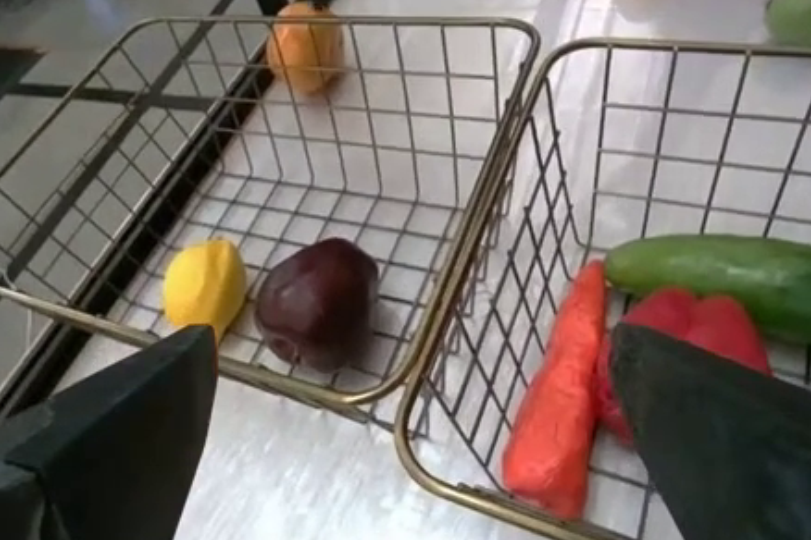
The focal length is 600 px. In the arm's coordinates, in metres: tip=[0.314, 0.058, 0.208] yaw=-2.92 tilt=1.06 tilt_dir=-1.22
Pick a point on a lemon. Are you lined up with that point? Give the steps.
Lemon: at (204, 282)
Spot straight below the gripper: (461, 502)
Offset right in the picture ≈ -0.145 m
Offset up in the picture ≈ 0.164 m
Picture right, in the arm's axes = (cos(yaw), sin(yaw)) = (cos(-2.92), sin(-2.92)) = (-0.976, -0.220)
Picture up, in the arm's axes = (-sin(yaw), cos(yaw)) = (0.220, -0.976)
Move = offset right × picture right + offset up × picture up = -0.145 × (-0.976, -0.220) + 0.164 × (0.220, -0.976) = (0.178, -0.128) m
Goal = tip + move = (0.314, 0.058) + (0.178, -0.128) = (0.492, -0.070) m
Distance to move = √(0.178² + (-0.128)²) = 0.219 m
Lined up (within 0.02 m)? 0.219 ≥ 0.02, so no
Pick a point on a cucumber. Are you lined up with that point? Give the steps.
Cucumber: at (797, 289)
Spot straight below the gripper: (461, 502)
Offset right in the picture ≈ 0.159 m
Offset up in the picture ≈ 0.108 m
Picture right, in the arm's axes = (cos(yaw), sin(yaw)) = (cos(-2.92), sin(-2.92)) = (-0.976, -0.220)
Picture up, in the arm's axes = (-sin(yaw), cos(yaw)) = (0.220, -0.976)
Move = offset right × picture right + offset up × picture up = 0.159 × (-0.976, -0.220) + 0.108 × (0.220, -0.976) = (-0.131, -0.140) m
Goal = tip + move = (0.314, 0.058) + (-0.131, -0.140) = (0.183, -0.082) m
Distance to move = √((-0.131)² + (-0.140)²) = 0.192 m
Lined up (within 0.02 m)? 0.192 ≥ 0.02, so no
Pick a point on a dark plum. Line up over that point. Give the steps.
Dark plum: at (321, 296)
Spot straight below the gripper: (461, 502)
Offset right in the picture ≈ -0.067 m
Offset up in the picture ≈ 0.133 m
Picture right, in the arm's axes = (cos(yaw), sin(yaw)) = (cos(-2.92), sin(-2.92)) = (-0.976, -0.220)
Picture up, in the arm's axes = (-sin(yaw), cos(yaw)) = (0.220, -0.976)
Move = offset right × picture right + offset up × picture up = -0.067 × (-0.976, -0.220) + 0.133 × (0.220, -0.976) = (0.095, -0.115) m
Goal = tip + move = (0.314, 0.058) + (0.095, -0.115) = (0.409, -0.057) m
Distance to move = √(0.095² + (-0.115)²) = 0.149 m
Lined up to begin with (within 0.02 m)? 0.149 ≥ 0.02, so no
